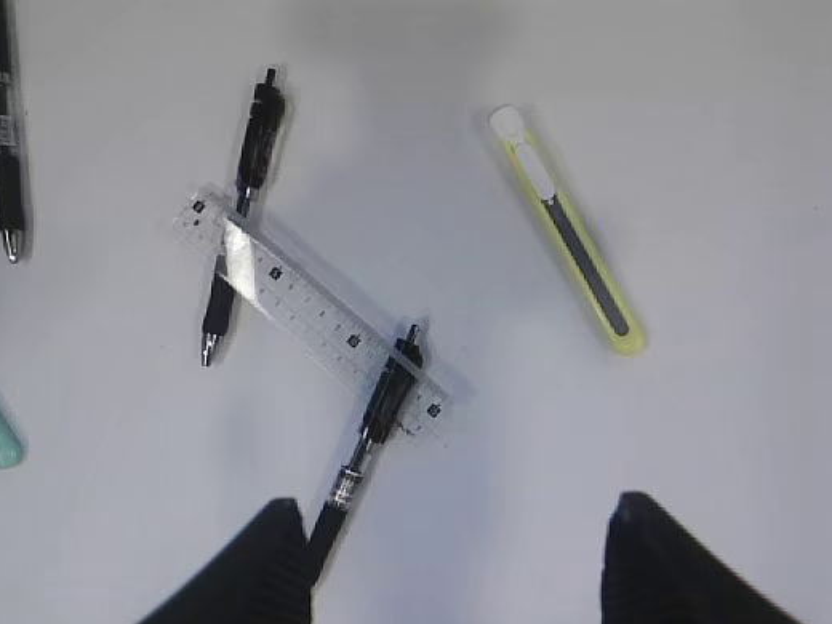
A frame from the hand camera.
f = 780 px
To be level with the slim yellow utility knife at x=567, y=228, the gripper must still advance 24.9 centimetres.
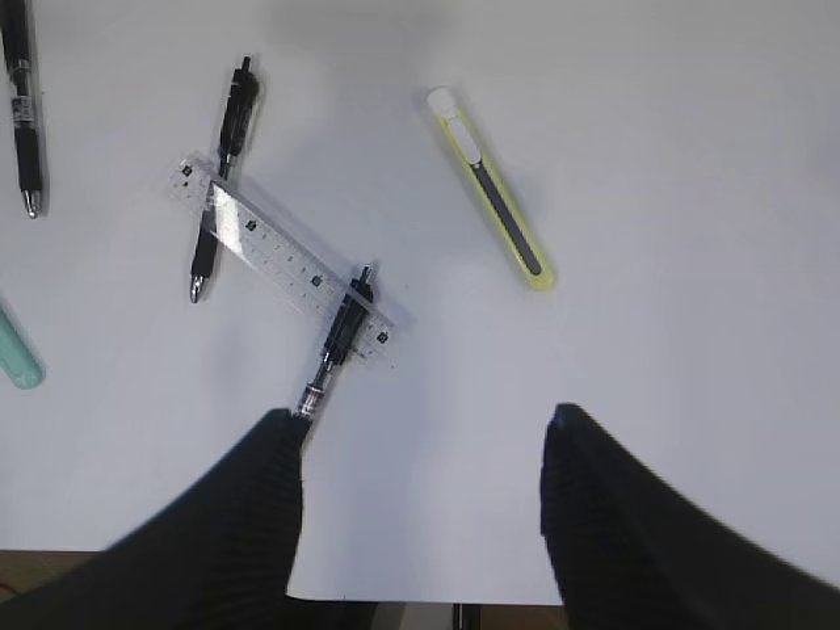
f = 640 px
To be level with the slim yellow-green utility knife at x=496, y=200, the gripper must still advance 24.8 centimetres.
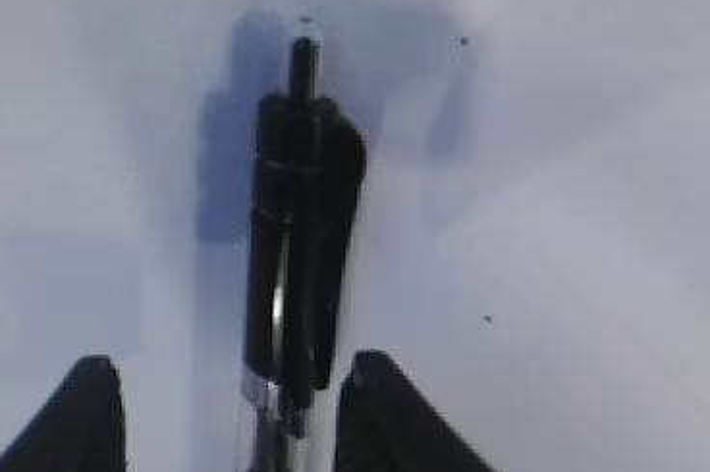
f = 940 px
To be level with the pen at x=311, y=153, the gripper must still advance 2.1 centimetres.
